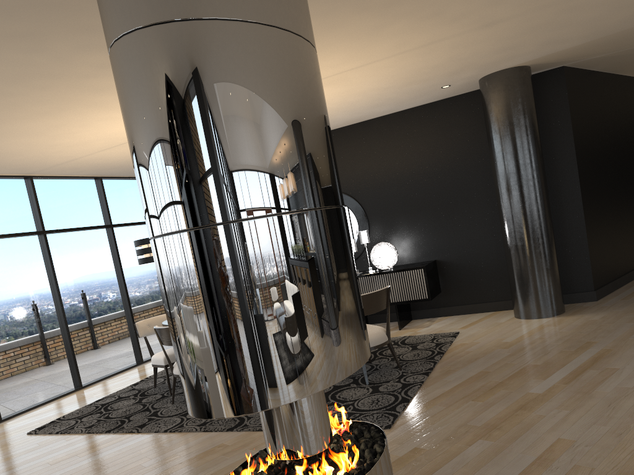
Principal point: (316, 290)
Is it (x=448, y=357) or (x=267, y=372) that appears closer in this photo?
(x=267, y=372)

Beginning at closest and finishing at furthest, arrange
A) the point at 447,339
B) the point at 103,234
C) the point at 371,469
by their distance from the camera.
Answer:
the point at 371,469, the point at 447,339, the point at 103,234

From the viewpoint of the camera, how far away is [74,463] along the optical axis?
424cm

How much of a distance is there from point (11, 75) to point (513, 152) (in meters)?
4.75

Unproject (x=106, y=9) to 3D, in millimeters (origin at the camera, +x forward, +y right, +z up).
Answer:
(1631, -629, 837)

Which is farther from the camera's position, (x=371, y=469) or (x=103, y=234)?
(x=103, y=234)

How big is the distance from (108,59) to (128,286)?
4900 mm

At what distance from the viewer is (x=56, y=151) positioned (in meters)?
5.70

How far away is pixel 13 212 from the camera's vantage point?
649cm

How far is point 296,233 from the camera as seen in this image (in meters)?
1.76

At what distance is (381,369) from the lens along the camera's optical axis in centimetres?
519

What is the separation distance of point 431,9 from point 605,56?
355 centimetres

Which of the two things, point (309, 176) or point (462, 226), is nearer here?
point (309, 176)

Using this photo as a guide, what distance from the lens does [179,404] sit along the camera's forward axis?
17.4 feet

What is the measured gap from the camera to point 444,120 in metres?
6.82

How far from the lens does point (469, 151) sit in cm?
676

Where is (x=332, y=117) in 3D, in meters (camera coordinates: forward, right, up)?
(6.63, 0.19, 2.10)

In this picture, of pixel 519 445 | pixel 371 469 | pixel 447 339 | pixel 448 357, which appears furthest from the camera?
pixel 447 339

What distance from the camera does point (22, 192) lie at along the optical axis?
261 inches

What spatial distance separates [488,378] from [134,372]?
16.2 ft

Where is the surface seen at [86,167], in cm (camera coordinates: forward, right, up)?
(684, -288, 154)

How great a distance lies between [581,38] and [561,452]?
410cm

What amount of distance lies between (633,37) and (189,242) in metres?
5.79
